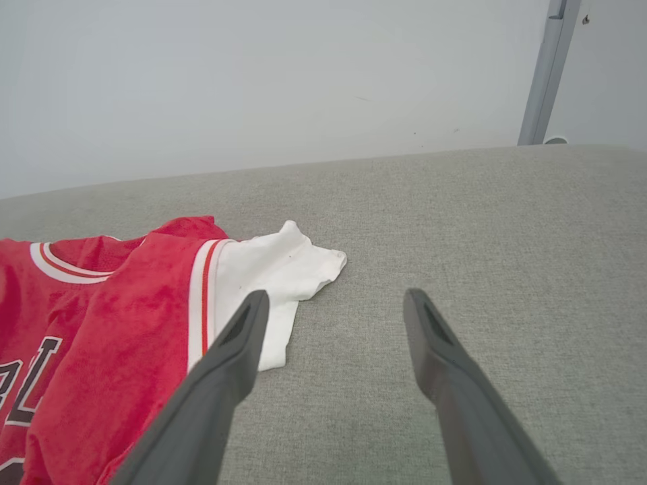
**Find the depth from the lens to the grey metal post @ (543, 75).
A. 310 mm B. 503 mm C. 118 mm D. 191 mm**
B

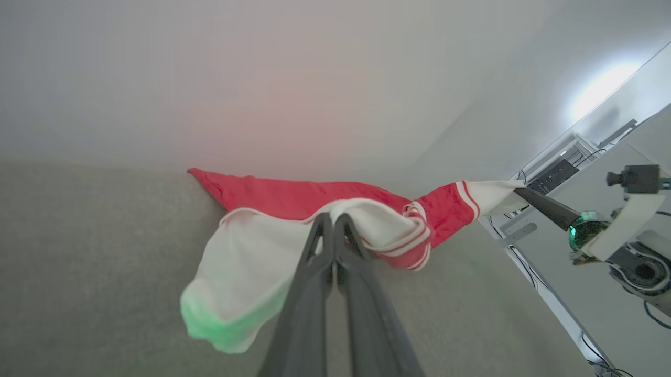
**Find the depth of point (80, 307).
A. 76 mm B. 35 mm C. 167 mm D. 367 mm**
C

